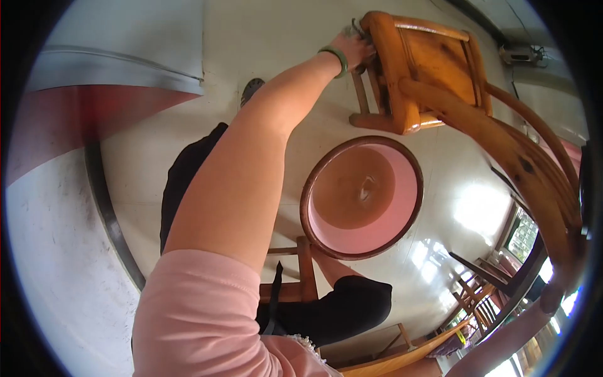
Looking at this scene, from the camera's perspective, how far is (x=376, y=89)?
374 millimetres

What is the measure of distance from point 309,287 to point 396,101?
522 mm

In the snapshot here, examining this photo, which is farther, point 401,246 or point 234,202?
point 401,246

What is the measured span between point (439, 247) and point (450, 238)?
143.8 centimetres

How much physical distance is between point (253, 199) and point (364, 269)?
0.895 metres

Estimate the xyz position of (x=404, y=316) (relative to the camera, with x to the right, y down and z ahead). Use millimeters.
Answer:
(837, 1024, 1137)

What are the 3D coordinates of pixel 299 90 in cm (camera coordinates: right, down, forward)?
(-0.1, -11.7, 21.0)

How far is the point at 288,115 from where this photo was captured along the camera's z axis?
0.675 ft

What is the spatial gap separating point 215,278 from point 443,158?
37.00 inches

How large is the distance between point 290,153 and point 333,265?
16.05 inches

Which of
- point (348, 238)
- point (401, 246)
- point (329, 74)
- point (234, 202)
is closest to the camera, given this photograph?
point (234, 202)

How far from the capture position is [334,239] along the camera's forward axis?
613 millimetres

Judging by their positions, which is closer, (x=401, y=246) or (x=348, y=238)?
(x=348, y=238)

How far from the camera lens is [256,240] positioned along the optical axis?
0.430 feet

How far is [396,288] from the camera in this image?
998 mm

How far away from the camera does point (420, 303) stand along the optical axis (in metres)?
1.170

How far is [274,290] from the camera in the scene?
16.91 inches

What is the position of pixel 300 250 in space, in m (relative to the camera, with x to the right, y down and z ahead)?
(0.000, 0.223, 0.675)

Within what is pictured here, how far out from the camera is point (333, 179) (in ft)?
2.171

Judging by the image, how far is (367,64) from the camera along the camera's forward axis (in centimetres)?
35.6

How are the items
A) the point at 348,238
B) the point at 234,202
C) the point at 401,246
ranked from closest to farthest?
the point at 234,202 → the point at 348,238 → the point at 401,246

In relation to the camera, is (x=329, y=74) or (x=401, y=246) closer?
(x=329, y=74)

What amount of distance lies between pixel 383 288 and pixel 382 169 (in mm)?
397
